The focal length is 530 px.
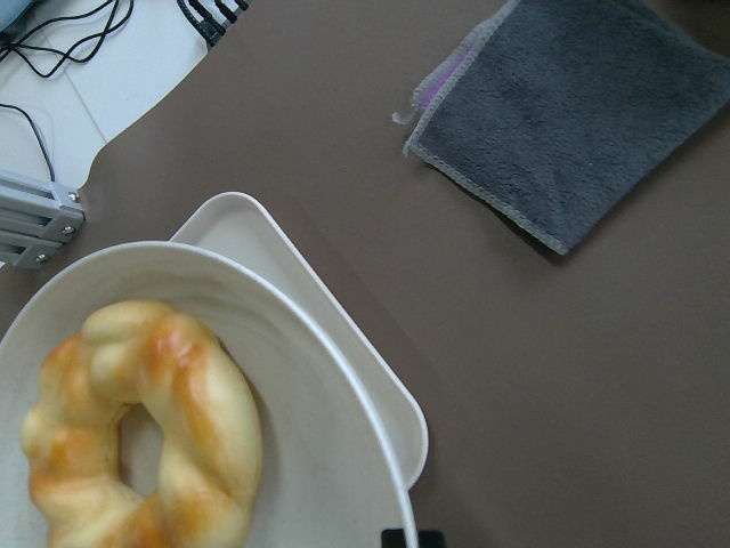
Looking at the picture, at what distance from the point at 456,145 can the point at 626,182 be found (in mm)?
95

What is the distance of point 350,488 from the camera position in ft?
0.557

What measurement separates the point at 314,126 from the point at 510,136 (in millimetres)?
131

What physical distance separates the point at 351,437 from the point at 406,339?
152mm

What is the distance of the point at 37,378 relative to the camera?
8.37 inches

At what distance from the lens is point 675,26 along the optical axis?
283 mm

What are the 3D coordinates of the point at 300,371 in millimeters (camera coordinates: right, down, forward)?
(-22, 33, 177)

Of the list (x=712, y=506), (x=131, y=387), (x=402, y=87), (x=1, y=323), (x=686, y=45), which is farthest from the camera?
(x=1, y=323)

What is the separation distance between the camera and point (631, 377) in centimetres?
26.9

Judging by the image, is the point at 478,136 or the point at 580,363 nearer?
the point at 580,363

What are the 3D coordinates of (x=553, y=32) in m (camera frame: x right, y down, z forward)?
(0.108, -0.138, 0.303)

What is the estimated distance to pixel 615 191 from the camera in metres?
0.281

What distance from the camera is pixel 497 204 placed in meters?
0.302

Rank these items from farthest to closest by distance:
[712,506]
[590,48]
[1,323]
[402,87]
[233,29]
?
[1,323]
[233,29]
[402,87]
[590,48]
[712,506]

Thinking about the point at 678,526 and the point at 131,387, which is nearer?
the point at 131,387

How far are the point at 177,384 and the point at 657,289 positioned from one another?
0.767 ft

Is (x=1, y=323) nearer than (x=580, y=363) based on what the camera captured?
No

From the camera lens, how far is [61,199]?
0.406 meters

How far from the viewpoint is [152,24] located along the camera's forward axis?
29.03 inches

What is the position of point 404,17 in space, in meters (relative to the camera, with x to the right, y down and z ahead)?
(0.025, -0.166, 0.345)

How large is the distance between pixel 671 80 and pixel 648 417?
175 mm

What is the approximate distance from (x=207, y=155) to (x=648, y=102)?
0.288 m

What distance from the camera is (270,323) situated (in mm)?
179
